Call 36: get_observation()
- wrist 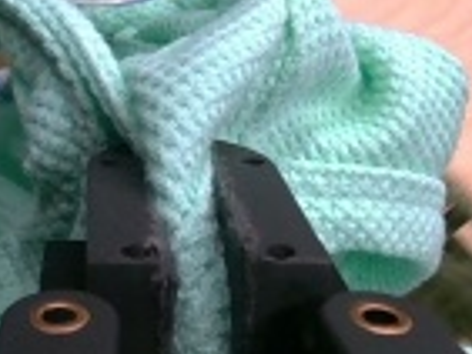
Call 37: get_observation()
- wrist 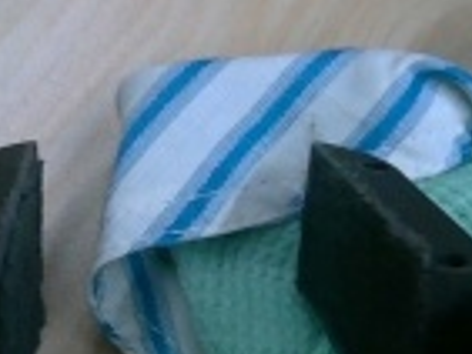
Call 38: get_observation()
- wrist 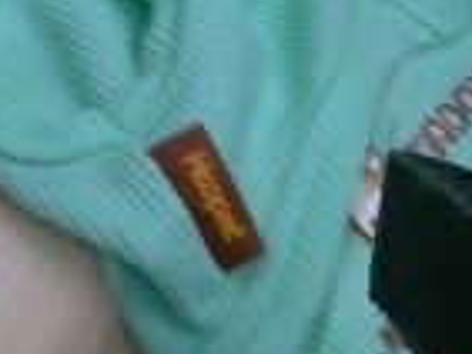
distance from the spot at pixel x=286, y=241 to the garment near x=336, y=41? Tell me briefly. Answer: About 5.5 centimeters, straight-line.
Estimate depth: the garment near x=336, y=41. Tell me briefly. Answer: 18.2 centimeters from the camera.
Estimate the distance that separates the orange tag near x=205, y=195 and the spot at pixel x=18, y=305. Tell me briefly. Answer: 4.8 centimeters
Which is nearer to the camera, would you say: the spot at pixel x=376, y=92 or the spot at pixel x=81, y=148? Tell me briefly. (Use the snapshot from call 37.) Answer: The nearer one is the spot at pixel x=376, y=92.
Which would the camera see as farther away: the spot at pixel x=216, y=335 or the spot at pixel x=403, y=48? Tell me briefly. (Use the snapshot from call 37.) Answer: The spot at pixel x=403, y=48 is the more distant one.
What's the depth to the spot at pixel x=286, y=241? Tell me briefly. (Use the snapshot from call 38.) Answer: Close to 15.6 centimeters.
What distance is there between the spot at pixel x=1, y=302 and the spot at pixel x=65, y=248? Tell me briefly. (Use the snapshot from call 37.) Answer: About 4.4 centimeters apart.
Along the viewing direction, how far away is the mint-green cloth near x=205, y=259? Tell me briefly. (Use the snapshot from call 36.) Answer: Maybe 9.0 centimeters.
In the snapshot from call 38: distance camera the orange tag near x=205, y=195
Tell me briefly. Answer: 15.1 centimeters or so.
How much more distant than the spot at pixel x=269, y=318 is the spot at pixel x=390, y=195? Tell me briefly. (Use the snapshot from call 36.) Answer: The gap is 4.0 centimeters.
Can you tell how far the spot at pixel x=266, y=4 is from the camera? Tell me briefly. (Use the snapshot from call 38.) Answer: Approximately 18.9 centimeters.
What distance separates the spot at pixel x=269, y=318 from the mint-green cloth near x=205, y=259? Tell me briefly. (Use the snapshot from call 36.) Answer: 1.3 centimeters or so.
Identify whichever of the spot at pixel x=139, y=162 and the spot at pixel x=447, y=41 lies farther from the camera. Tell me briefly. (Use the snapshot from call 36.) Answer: Probably the spot at pixel x=447, y=41.
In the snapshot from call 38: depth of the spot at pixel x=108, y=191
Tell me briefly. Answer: 15.2 centimeters, roughly.
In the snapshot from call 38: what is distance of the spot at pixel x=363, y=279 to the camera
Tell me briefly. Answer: 17.1 centimeters or so.
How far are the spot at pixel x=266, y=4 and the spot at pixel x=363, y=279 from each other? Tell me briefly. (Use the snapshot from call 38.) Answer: Approximately 7.2 centimeters.
